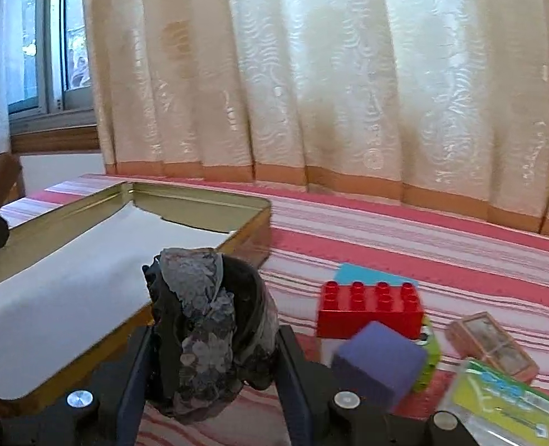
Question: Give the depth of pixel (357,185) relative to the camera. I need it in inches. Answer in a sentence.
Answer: Pixel (357,185) is at a depth of 20.6in.

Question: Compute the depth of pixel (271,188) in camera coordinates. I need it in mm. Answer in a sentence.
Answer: From the viewpoint of this photo, pixel (271,188) is 562mm away.

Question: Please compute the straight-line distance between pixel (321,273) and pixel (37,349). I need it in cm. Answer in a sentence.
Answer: The real-world distance between pixel (321,273) and pixel (37,349) is approximately 24.4cm.

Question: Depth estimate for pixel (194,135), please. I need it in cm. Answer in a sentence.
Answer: Seen from the camera, pixel (194,135) lies at a depth of 58.6cm.

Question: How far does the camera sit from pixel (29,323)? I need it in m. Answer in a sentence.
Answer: Along the camera's viewing axis, pixel (29,323) is 0.200m out.

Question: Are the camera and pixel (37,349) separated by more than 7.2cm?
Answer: yes

